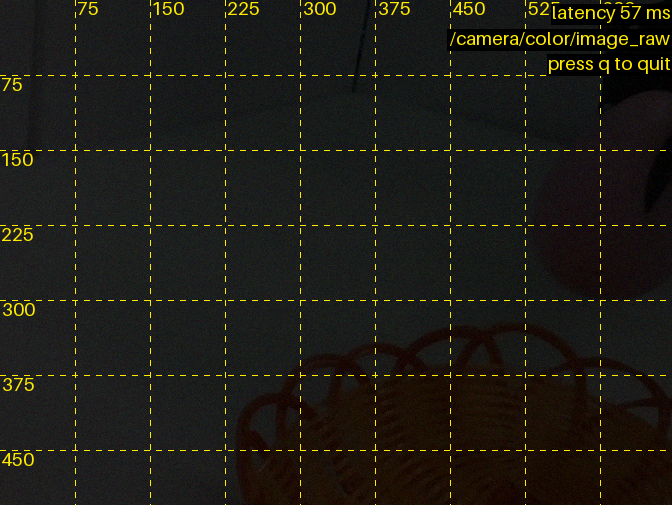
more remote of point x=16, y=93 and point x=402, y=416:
Point x=16, y=93
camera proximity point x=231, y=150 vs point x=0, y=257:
Point x=0, y=257
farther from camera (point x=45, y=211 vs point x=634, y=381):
Point x=45, y=211
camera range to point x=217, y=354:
39.2 centimeters
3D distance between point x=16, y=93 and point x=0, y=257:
12.1 centimeters
